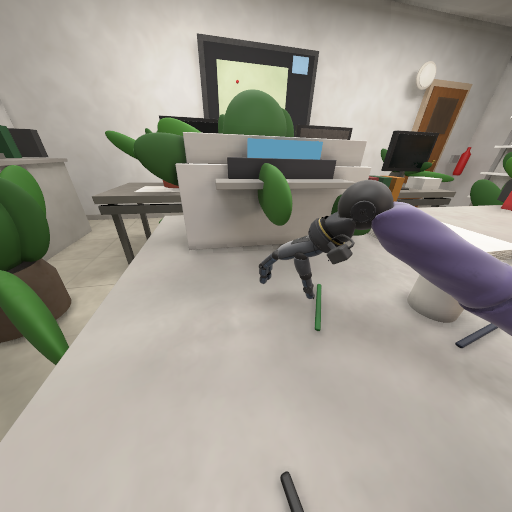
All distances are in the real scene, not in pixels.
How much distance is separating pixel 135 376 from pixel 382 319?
0.482m

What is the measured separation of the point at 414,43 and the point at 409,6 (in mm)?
487

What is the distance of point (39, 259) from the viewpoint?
52.74 inches

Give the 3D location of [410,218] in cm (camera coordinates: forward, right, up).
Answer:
(24.0, 19.7, 4.8)

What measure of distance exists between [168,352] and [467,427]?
1.462ft

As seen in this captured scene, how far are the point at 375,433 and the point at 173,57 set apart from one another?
13.776 ft

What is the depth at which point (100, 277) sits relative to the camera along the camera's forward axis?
1.940 m

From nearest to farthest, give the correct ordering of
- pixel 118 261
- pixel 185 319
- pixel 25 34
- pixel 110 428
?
pixel 110 428 → pixel 185 319 → pixel 118 261 → pixel 25 34

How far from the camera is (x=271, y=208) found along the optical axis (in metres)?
0.496

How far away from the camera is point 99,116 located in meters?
2.862

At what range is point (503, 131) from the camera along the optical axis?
381.5 centimetres

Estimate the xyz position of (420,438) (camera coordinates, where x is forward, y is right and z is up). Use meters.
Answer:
(0.238, 0.208, -0.231)

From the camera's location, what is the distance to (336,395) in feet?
0.915

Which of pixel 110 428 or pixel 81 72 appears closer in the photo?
pixel 110 428

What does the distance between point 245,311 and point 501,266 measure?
15.45 inches

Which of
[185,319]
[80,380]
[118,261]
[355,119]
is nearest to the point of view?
[80,380]

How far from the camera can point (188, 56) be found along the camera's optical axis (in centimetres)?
275.4

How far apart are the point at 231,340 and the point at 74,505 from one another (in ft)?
0.764

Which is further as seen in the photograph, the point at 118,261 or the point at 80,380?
the point at 118,261

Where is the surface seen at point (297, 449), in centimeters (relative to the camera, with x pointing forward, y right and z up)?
(22.7, 5.0, -23.3)

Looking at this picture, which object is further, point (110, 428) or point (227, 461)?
point (110, 428)

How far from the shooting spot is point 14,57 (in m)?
2.438

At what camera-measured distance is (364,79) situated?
3.332m
